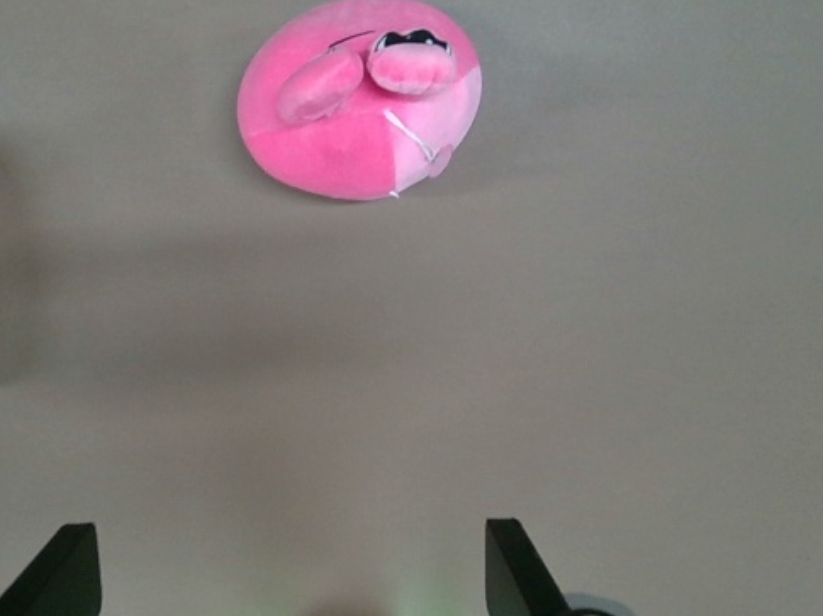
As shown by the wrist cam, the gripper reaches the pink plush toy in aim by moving up.
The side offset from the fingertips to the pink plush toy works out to 1.1 inches right.
